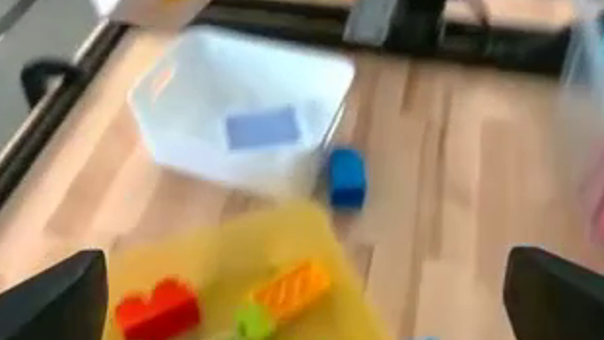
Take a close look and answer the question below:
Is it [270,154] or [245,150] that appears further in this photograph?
[245,150]

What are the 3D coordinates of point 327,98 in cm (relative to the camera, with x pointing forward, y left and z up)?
(64.6, -2.4, 7.4)

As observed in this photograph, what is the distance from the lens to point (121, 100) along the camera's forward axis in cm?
71.5

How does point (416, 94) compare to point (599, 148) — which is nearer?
point (599, 148)

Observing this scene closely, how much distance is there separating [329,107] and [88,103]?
284mm

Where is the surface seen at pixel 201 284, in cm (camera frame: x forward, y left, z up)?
(54.2, 8.8, -9.9)

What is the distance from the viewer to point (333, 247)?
20.09 inches

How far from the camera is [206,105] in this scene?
69.0 cm

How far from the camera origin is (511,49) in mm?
749

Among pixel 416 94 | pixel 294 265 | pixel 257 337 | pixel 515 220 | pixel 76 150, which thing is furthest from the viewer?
pixel 416 94

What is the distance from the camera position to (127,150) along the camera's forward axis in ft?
2.17

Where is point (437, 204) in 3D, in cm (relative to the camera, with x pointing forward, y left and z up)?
(61.5, -12.9, -3.3)

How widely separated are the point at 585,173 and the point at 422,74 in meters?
0.23

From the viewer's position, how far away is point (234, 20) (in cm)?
81.1

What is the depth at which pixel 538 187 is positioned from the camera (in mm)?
632

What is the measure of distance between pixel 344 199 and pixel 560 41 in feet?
1.07

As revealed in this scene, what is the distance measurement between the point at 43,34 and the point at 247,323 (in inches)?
85.68

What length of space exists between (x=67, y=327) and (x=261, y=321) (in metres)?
0.41

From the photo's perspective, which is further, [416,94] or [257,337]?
[416,94]

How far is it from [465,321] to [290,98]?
28.8 centimetres

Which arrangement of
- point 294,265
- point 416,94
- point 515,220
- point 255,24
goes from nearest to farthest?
1. point 294,265
2. point 515,220
3. point 416,94
4. point 255,24

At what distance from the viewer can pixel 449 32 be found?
782mm

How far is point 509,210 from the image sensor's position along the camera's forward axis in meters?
0.61
